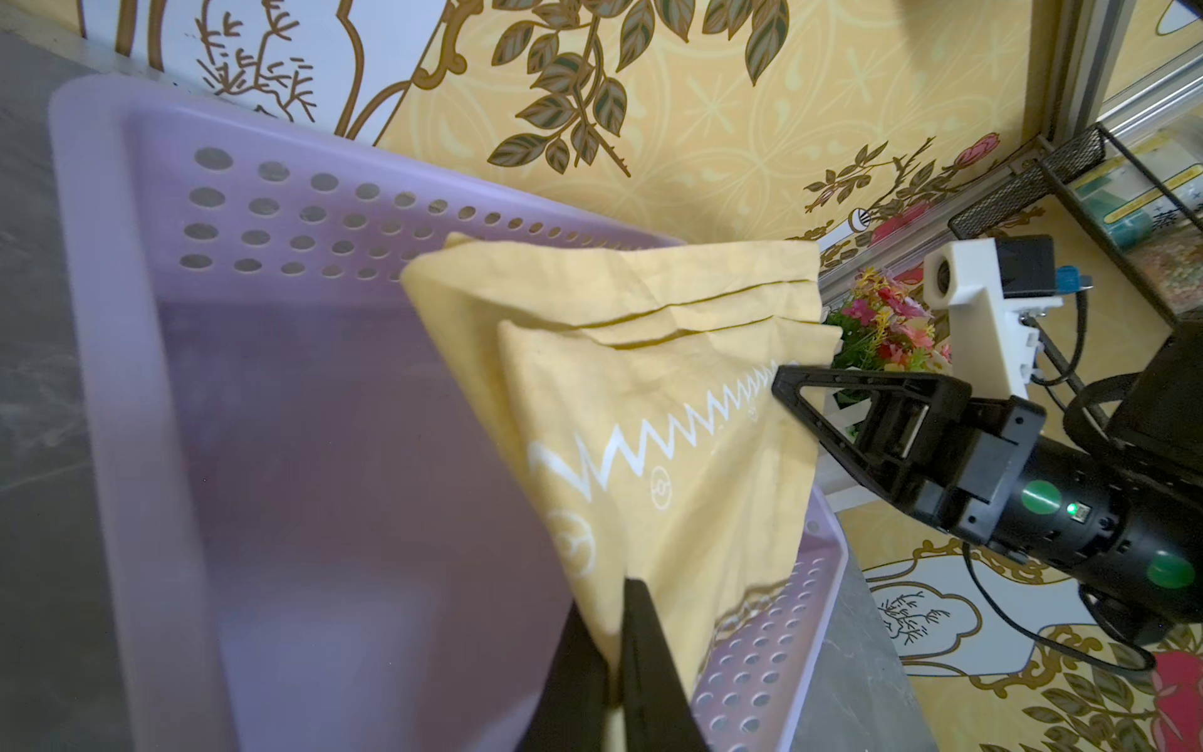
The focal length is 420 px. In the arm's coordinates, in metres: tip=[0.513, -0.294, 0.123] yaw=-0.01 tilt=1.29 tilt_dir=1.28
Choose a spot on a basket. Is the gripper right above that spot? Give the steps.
Basket: at (340, 588)
Spot straight below the gripper: (394, 661)
Offset right in the picture ≈ -0.028 m
Offset up in the picture ≈ 0.020 m
Picture right, in the arm's axes = (cos(yaw), sin(yaw)) = (cos(-0.01), sin(-0.01)) = (1.000, -0.010)
Picture up, in the arm's axes = (-sin(yaw), cos(yaw)) = (0.010, 1.000)
Move = offset right × picture right + offset up × picture up = -0.028 × (1.000, -0.010) + 0.020 × (0.010, 1.000) = (-0.028, 0.020) m
Target = tip + move = (0.513, -0.294) + (-0.028, 0.020) = (0.485, -0.274) m
Distance to move = √((-0.028)² + 0.020²) = 0.034 m
Lined up (within 0.02 m)? 0.034 ≥ 0.02, so no
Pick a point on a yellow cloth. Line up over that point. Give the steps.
Yellow cloth: at (611, 356)
Spot straight below the gripper: (394, 661)
Offset right in the picture ≈ 0.001 m
Offset up in the picture ≈ 0.070 m
Picture right, in the arm's axes = (cos(yaw), sin(yaw)) = (cos(-0.01), sin(-0.01)) = (1.000, -0.010)
Picture up, in the arm's axes = (-sin(yaw), cos(yaw)) = (0.010, 1.000)
Move = offset right × picture right + offset up × picture up = 0.001 × (1.000, -0.010) + 0.070 × (0.010, 1.000) = (0.002, 0.070) m
Target = tip + move = (0.513, -0.294) + (0.002, 0.070) = (0.515, -0.224) m
Distance to move = √(0.002² + 0.070²) = 0.070 m
Lined up to begin with (within 0.02 m)? 0.070 ≥ 0.02, so no
